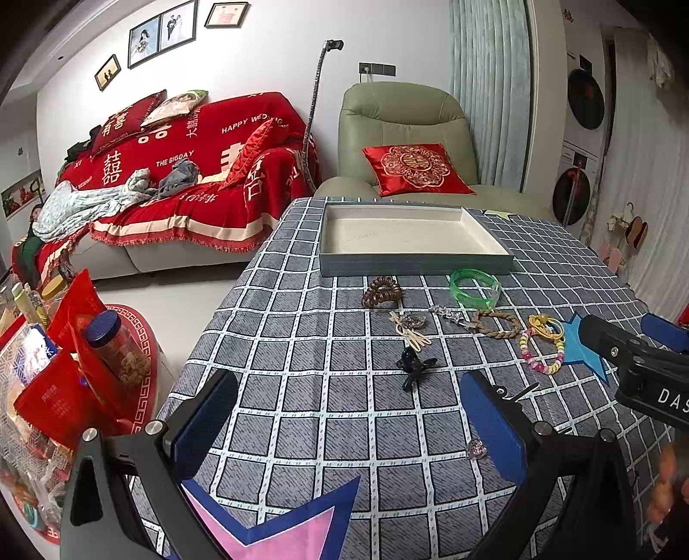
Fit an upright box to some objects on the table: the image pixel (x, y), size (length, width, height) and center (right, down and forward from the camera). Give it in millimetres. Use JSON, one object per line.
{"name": "black hair claw clip", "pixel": [409, 362], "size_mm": [37, 27, 17], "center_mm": [60, 78, 222]}

